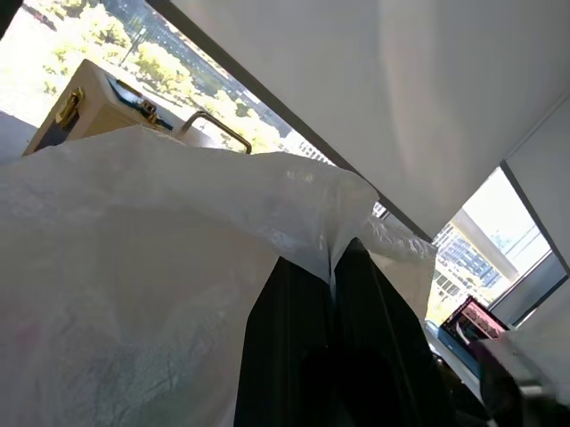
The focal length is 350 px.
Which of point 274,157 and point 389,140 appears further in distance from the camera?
point 389,140

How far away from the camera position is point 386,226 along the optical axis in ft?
0.39

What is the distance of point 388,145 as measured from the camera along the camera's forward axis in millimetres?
1080

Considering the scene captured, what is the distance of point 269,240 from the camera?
83mm

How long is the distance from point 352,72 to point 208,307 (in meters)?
0.89

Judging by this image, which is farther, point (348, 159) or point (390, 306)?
point (348, 159)

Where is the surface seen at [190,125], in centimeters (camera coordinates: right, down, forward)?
(-12.3, -11.7, 45.4)

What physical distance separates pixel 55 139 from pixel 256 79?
1.617ft

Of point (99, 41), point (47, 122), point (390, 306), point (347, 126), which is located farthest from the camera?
point (347, 126)

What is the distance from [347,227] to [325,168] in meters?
0.02

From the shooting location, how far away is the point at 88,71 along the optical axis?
0.40m

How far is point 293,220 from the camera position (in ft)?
0.28

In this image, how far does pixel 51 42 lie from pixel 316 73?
553mm

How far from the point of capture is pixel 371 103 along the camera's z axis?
0.96m

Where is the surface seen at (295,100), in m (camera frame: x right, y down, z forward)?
(0.025, -0.285, 0.862)

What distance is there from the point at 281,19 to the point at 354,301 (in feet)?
2.63

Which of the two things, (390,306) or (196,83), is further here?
(196,83)

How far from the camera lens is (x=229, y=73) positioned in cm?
77.2

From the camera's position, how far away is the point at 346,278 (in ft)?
0.24

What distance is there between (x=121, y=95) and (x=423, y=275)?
1.190ft

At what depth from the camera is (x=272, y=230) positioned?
85 mm

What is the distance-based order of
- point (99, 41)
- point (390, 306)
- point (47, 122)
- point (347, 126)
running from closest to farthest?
point (390, 306)
point (47, 122)
point (99, 41)
point (347, 126)

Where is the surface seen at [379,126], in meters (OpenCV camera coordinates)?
(0.276, -0.260, 1.021)
